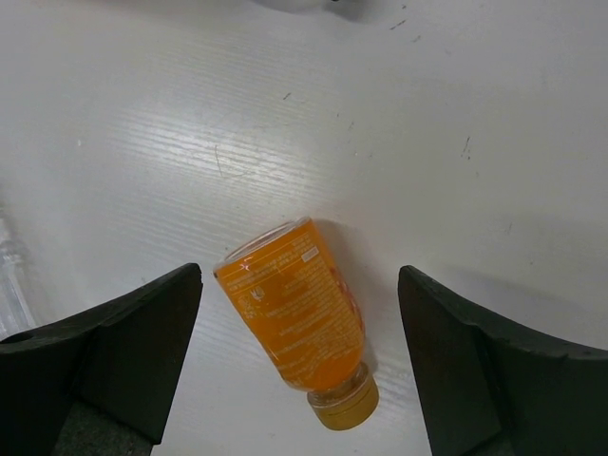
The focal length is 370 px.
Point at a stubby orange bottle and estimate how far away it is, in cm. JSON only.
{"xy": [281, 280], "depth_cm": 18.2}
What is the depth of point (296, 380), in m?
0.191
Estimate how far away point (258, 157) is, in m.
0.243
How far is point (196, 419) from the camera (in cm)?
26.0
